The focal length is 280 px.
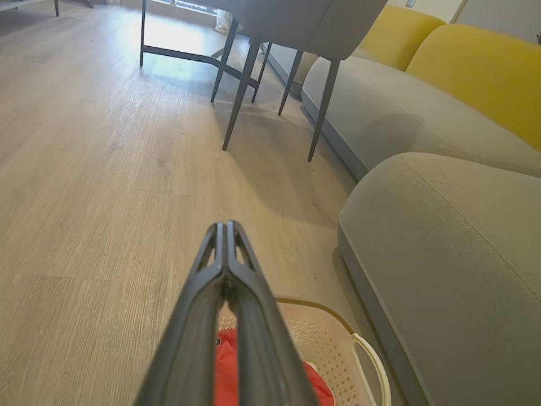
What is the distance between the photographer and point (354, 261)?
70.2 cm

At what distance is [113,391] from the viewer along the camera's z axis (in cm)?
41.2

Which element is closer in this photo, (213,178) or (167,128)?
(213,178)

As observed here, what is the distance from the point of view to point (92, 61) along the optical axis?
1391mm

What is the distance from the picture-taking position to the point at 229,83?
169.7 centimetres

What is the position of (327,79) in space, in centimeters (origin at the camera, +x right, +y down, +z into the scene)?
(22.3, -48.9, 111.0)

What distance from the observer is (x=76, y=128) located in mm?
903

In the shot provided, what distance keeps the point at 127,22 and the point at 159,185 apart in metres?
2.30

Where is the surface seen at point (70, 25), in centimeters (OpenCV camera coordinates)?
(-147.3, -132.3, 177.3)

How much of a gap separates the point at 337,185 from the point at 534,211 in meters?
0.66

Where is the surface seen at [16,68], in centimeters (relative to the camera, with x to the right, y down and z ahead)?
(-118.3, -63.2, 108.7)

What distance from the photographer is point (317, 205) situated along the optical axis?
1.00 meters

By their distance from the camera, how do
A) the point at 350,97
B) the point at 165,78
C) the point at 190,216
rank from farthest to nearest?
the point at 165,78 > the point at 350,97 > the point at 190,216

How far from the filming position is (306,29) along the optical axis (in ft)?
2.93

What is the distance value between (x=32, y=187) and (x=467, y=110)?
5.064ft

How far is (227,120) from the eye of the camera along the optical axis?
130.1 centimetres

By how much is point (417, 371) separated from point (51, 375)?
60.5 cm

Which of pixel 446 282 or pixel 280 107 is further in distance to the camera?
pixel 280 107

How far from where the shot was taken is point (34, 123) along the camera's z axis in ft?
2.79

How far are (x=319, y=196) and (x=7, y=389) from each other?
953 mm

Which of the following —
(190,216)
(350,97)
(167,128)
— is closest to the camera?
(190,216)

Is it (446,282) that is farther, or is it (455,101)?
(455,101)

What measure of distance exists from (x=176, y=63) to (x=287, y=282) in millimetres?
1665
